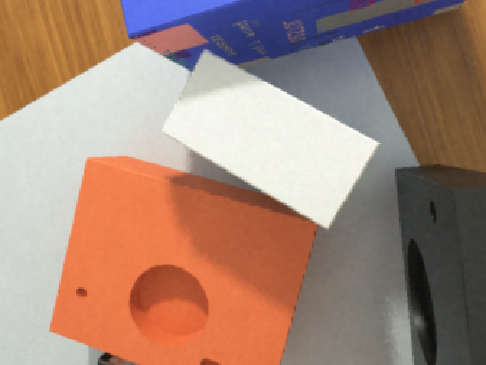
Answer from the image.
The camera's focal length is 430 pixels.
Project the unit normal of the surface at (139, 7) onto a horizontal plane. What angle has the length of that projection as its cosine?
Around 90 degrees.
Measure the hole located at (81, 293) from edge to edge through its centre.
Around 0.6cm.
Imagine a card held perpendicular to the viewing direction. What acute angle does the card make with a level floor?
Around 12 degrees.
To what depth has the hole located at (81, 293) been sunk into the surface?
Around 0.4cm.
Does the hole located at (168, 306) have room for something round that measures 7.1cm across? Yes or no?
No.
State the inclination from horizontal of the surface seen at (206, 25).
Around 90 degrees.
